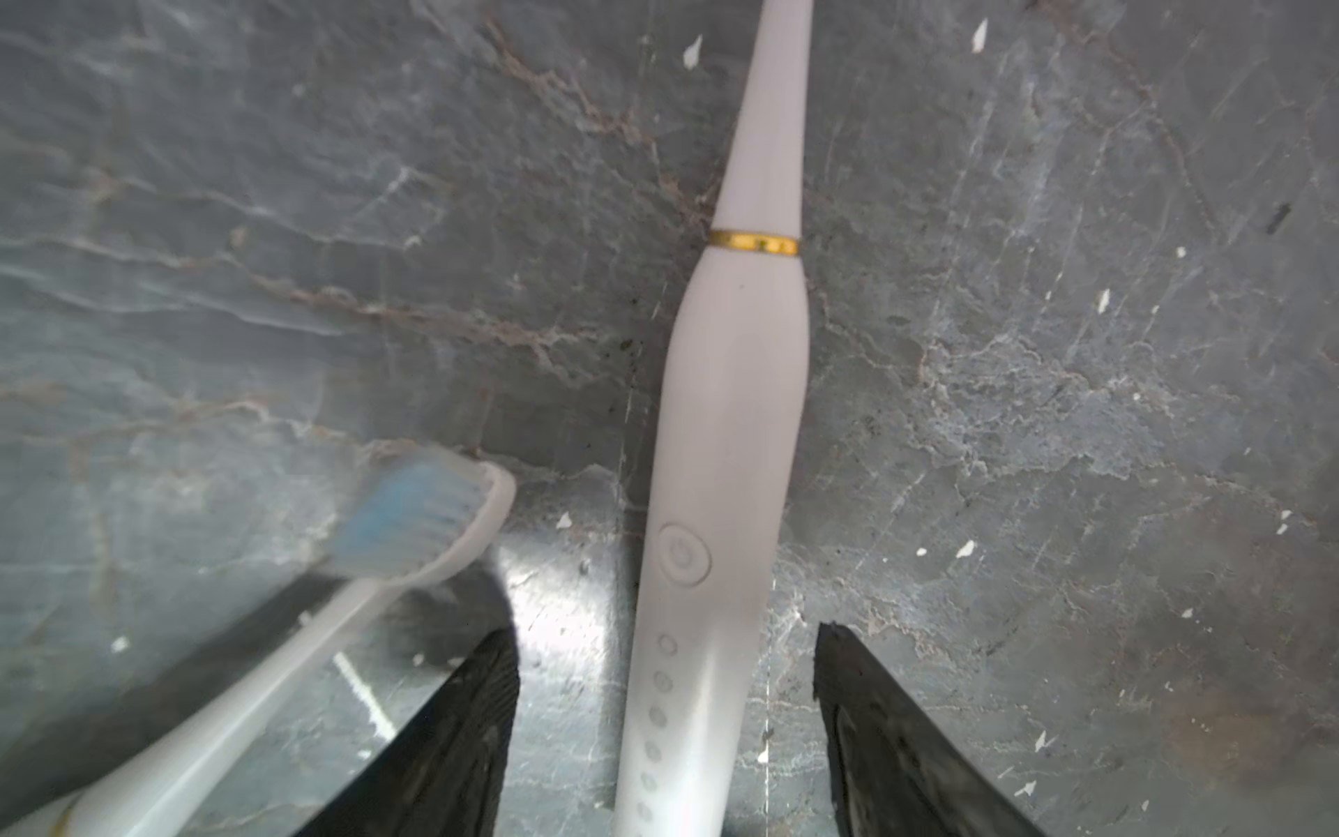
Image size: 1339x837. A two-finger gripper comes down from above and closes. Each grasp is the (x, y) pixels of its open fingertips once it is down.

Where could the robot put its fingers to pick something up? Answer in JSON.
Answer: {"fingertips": [[308, 460], [571, 507]]}

